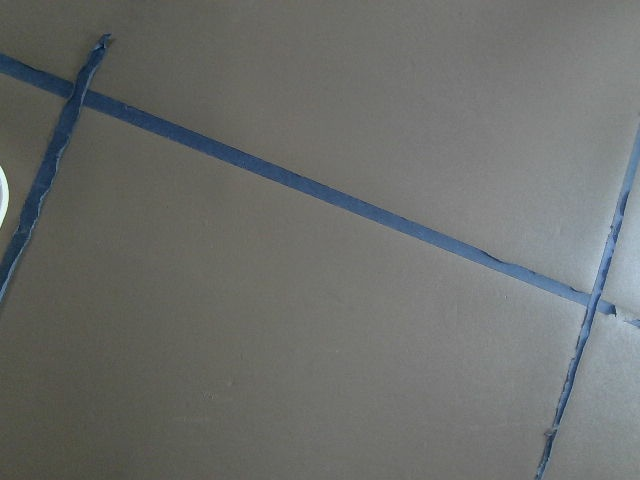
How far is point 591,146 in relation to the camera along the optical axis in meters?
0.371

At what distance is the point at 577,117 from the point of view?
367mm

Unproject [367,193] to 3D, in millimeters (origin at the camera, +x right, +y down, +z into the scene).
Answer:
(32, -34, 318)

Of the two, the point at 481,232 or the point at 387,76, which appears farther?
the point at 481,232

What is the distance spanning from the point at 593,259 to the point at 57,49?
405mm

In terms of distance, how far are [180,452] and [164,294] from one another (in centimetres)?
9.9

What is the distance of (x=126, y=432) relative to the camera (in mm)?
278

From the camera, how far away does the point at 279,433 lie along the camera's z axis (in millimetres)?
305

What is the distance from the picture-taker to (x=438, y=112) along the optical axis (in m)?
0.331

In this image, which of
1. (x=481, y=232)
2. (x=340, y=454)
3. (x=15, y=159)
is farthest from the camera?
(x=481, y=232)

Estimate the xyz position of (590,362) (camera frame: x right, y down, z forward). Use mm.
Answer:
(219, 97, 377)

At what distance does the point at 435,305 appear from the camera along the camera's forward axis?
335 mm

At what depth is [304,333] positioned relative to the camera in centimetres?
30.8

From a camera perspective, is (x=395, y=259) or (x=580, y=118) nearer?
(x=395, y=259)

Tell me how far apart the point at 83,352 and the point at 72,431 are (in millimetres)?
46

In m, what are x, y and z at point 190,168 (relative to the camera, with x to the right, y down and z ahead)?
(-0.079, -0.045, 0.284)

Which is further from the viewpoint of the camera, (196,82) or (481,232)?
(481,232)

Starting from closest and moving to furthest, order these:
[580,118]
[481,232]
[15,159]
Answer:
[15,159], [481,232], [580,118]

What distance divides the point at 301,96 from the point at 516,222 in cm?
18.7

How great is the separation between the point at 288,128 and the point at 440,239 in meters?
0.133

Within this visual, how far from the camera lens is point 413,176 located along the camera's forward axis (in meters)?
0.328

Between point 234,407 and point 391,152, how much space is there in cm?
19.9

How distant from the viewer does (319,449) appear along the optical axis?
31.3 cm
